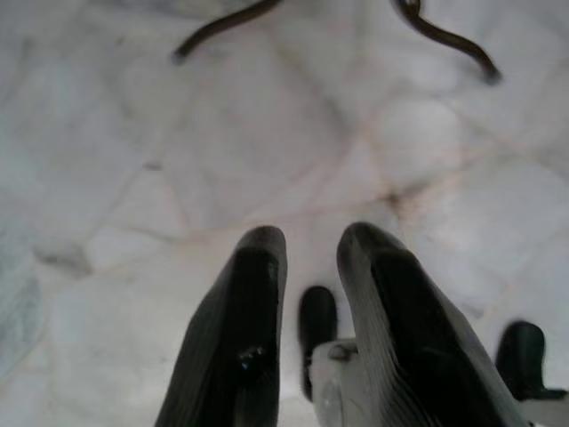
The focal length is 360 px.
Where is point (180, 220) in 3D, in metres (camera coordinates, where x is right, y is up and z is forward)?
(-0.210, -0.011, 0.718)

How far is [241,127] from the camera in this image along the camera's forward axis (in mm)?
786

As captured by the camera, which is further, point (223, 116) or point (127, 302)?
point (223, 116)

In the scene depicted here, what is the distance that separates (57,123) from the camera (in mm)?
819

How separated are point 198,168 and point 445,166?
1.634 feet

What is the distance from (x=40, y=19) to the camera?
84.2 cm

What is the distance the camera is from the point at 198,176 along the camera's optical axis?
751mm

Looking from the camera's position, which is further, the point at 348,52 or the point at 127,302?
the point at 348,52

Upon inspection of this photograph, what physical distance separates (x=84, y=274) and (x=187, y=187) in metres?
0.262

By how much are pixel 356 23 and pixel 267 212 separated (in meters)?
0.489

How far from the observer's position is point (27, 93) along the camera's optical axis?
827 millimetres

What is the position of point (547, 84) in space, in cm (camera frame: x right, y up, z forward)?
(57.5, 28.7, 79.4)

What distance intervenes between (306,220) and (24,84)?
0.723 m

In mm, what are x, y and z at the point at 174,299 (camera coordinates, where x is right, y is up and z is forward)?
(-208, -158, 677)

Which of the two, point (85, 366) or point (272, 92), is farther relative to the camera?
point (272, 92)

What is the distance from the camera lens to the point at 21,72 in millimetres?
832

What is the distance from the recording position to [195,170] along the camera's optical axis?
758mm

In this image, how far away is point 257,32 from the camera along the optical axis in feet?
2.734

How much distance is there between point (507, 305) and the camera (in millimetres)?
654

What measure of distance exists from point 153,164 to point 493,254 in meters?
0.704

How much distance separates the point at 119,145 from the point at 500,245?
0.808m
